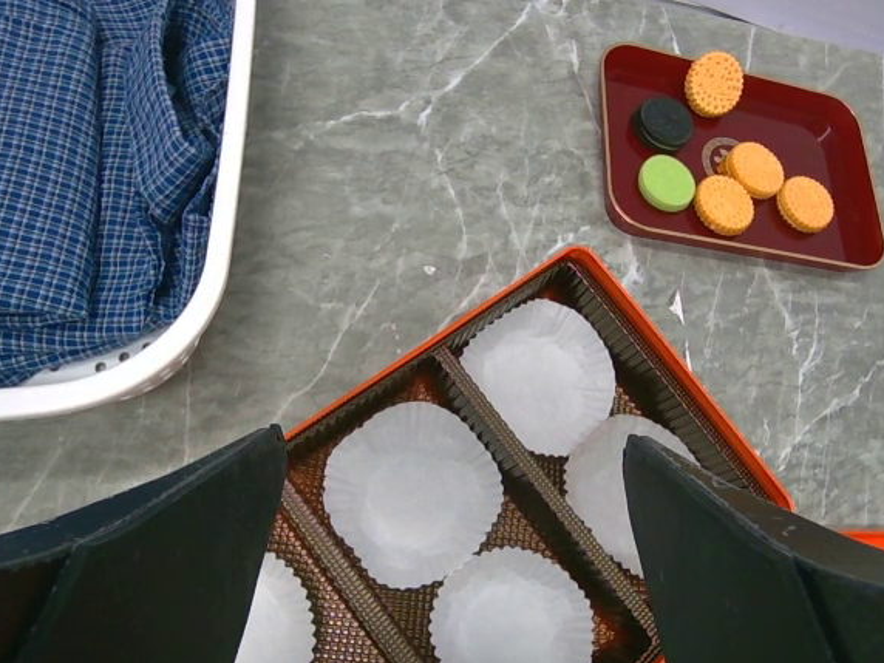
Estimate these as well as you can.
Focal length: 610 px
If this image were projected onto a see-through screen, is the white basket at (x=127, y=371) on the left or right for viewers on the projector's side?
Left
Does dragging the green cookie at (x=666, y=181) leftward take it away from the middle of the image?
No
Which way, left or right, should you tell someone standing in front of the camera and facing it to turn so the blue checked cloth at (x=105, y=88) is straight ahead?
Right
